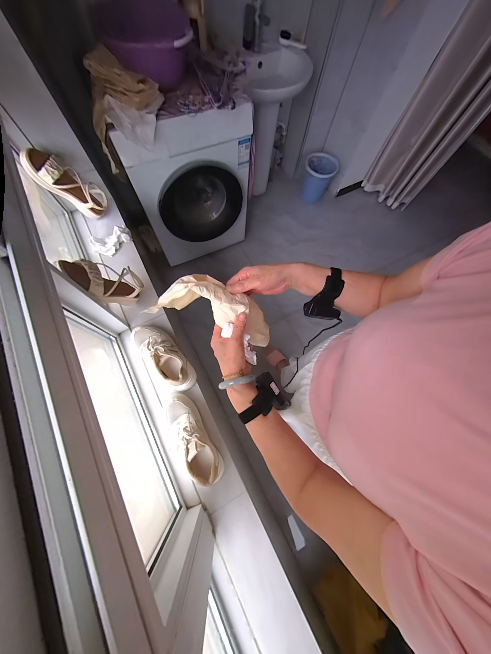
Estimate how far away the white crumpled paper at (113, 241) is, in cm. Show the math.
Opposite edges: (92, 249), (130, 233)
True span parallel to the image plane ≈ 15.4 cm
Span in the image = √((130 - 92)² + (249 - 233)²) = 41 px
Focal length ≈ 220 px
Distance = focal length × true span / span in the image = 220 × 15.4 / 41 = 82.6 cm
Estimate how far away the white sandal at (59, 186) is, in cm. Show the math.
Opposite edges: (20, 152), (105, 213)
True span parallel to the image plane ≈ 36.2 cm
Span in the image = √((105 - 20)² + (213 - 152)²) = 105 px
Distance = focal length × true span / span in the image = 220 × 36.2 / 105 = 75.8 cm
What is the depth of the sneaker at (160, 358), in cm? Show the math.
Opposite edges: (140, 326), (188, 389)
True span parallel to the image plane ≈ 24.6 cm
Span in the image = √((188 - 140)² + (389 - 326)²) = 79 px
Distance = focal length × true span / span in the image = 220 × 24.6 / 79 = 68.5 cm
